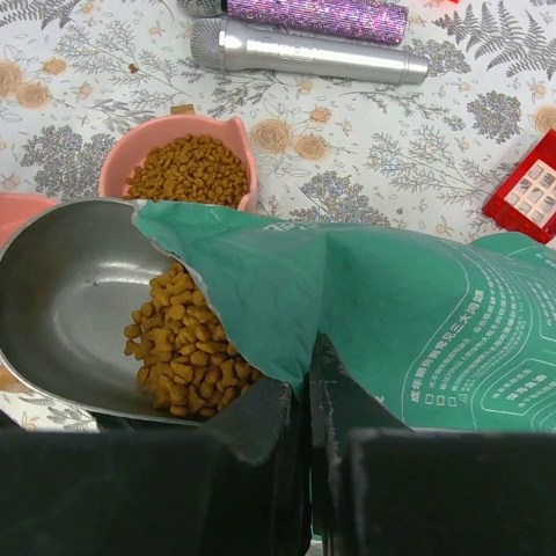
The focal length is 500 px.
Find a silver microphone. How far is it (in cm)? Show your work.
Pixel: (232, 46)
Opposite edges: (190, 41), (429, 61)
Size in the image = √((429 − 190)² + (61 − 41)²) = 240 px
Physical size ≈ 23.4 cm
Depth = focal length × physical size ÷ size in the image = 500 × 23.4 ÷ 240 = 48.8 cm
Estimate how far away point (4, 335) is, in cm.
17.4
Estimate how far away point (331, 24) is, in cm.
50.3
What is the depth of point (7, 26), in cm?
51.7
